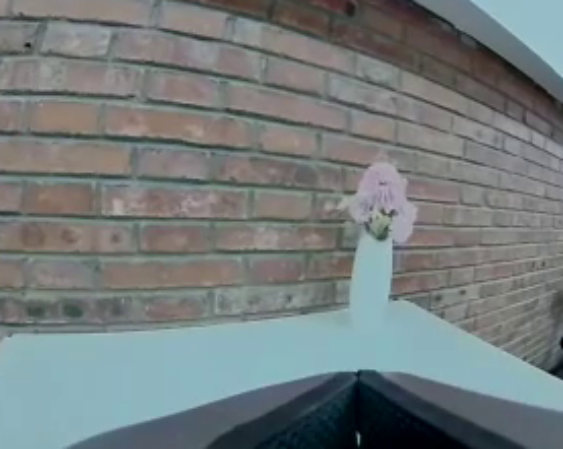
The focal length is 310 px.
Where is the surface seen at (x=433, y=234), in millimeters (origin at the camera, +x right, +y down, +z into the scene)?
(373, 24, 691)

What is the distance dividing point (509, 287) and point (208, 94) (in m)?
1.076

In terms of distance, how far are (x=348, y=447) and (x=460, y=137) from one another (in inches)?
30.73

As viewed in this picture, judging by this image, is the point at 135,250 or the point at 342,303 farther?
the point at 342,303

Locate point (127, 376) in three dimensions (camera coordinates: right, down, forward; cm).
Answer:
(-21.1, 19.6, 37.8)

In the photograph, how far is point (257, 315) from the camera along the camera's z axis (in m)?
0.566

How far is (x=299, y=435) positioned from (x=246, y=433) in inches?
0.62

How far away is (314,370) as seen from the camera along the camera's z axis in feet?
1.363

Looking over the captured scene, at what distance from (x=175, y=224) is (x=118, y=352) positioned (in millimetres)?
211

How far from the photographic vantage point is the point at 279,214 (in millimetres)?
552

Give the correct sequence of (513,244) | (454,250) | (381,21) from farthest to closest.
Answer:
(513,244) → (454,250) → (381,21)

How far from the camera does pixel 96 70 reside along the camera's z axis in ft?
1.376

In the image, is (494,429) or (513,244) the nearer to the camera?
(494,429)

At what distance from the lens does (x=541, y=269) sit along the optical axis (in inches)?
37.30

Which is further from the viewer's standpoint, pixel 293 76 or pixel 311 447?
pixel 293 76

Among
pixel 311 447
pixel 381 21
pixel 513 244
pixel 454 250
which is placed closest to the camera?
pixel 311 447

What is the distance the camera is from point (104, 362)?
1.314 feet

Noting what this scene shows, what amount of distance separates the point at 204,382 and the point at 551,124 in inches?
51.68

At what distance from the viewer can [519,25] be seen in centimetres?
51.5

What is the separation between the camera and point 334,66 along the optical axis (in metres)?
0.536

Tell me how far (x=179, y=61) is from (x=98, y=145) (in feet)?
0.569

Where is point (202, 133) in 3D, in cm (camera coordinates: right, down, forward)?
(-12.8, -14.3, 48.7)

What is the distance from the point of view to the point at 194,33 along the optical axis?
45.3cm
